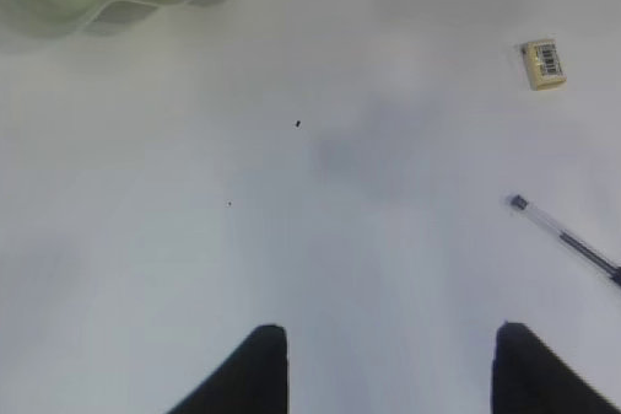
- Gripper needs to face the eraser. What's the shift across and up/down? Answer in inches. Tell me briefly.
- Slide 4.2 inches to the right and 0.6 inches up.
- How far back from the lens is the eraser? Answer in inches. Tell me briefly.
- Roughly 16.4 inches from the viewpoint.
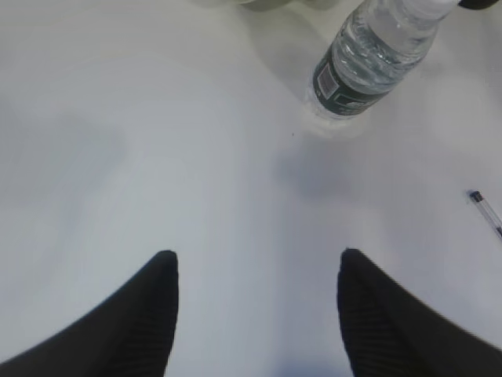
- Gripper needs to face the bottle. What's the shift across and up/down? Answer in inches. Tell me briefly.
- Slide 3.0 inches to the right and 2.1 inches up.
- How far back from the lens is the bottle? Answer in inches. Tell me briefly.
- Roughly 10.3 inches from the viewpoint.
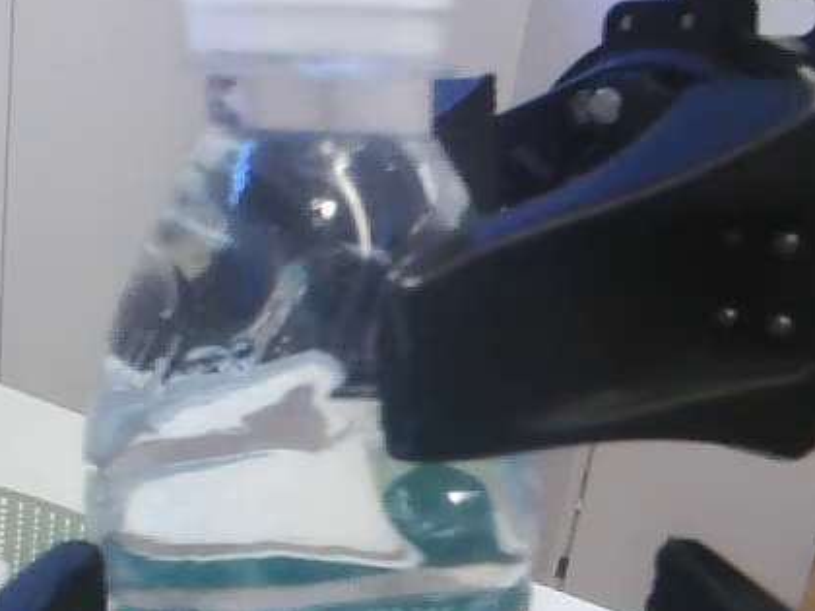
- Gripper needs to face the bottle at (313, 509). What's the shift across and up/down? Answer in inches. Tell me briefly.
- Slide 0.3 inches to the left and 0.6 inches up.
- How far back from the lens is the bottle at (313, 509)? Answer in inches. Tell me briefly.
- Roughly 4.6 inches from the viewpoint.
